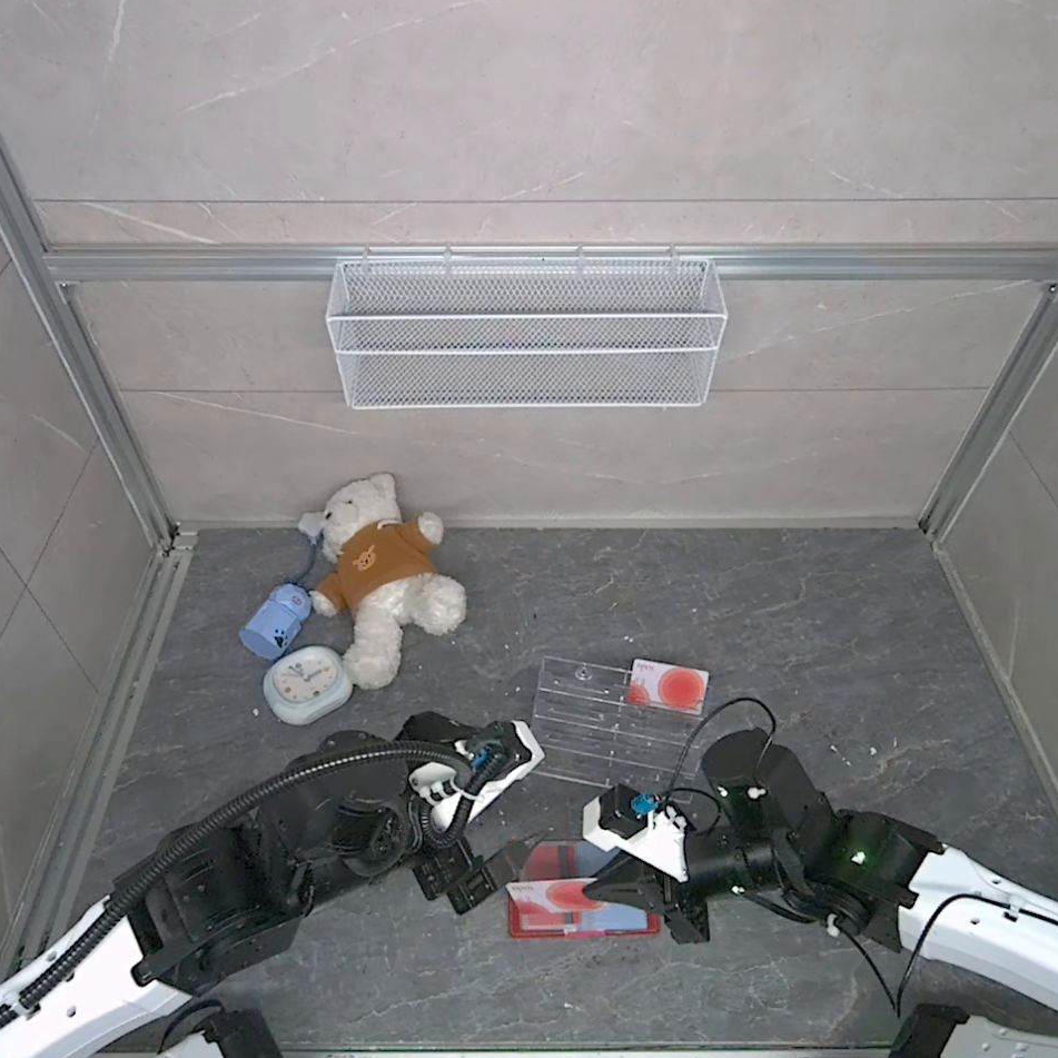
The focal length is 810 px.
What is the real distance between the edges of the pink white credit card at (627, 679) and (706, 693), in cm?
9.1
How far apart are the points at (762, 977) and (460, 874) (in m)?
0.440
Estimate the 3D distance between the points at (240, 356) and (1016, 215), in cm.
93.6
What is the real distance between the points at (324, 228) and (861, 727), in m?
0.879
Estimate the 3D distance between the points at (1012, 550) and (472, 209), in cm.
84.1
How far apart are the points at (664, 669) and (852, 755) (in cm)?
27.1
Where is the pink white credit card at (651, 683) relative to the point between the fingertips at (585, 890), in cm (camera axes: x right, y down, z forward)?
9.6, -16.1, 21.7
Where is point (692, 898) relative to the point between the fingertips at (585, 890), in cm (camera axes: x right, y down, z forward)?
8.1, -1.6, -6.3
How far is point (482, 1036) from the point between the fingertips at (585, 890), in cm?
20.6
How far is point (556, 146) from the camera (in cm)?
84.6
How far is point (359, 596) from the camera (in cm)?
106.6
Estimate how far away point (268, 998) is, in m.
0.816
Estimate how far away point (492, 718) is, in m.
1.020
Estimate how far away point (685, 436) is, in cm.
114.8
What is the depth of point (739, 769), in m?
0.602
